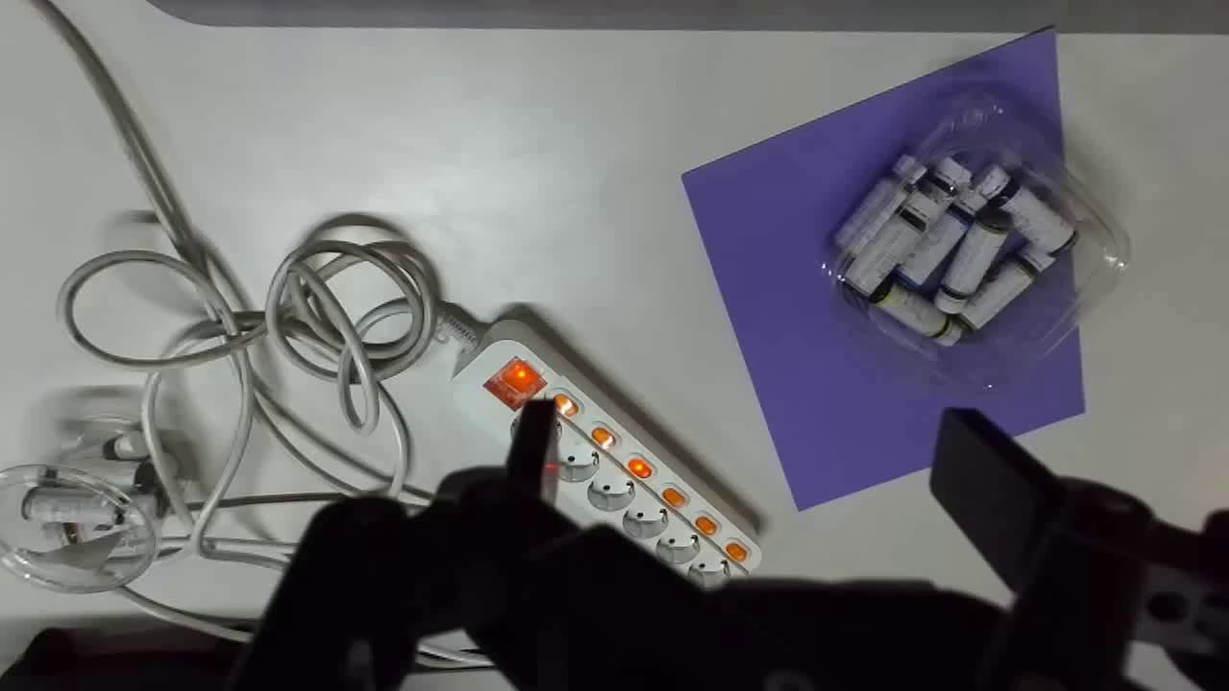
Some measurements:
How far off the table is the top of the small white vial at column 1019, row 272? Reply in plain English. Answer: It reaches 4.9 cm.
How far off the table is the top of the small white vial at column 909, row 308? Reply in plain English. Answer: It reaches 4.4 cm.
